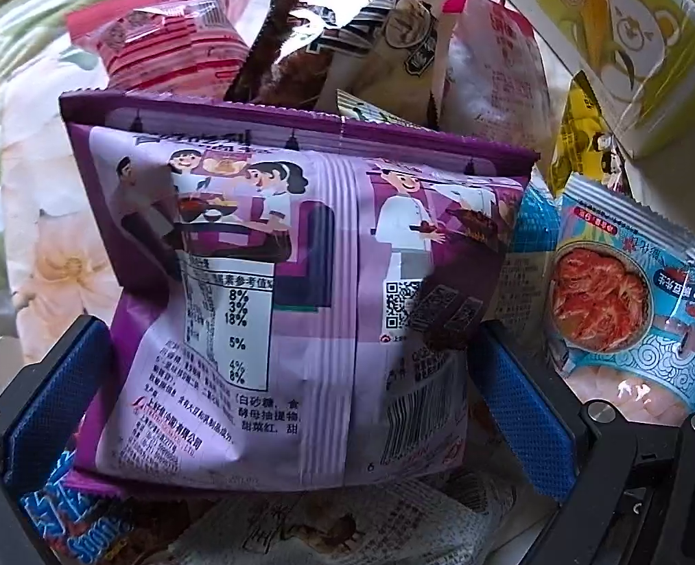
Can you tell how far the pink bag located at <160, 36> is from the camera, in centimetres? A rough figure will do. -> 17 centimetres
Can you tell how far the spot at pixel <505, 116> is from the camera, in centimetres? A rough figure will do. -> 21 centimetres
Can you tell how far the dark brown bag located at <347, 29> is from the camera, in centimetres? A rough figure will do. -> 17 centimetres
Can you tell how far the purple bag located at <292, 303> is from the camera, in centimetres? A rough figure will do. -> 9 centimetres
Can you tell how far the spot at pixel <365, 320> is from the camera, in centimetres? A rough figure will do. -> 9 centimetres
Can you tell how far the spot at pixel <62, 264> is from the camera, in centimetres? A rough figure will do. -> 21 centimetres
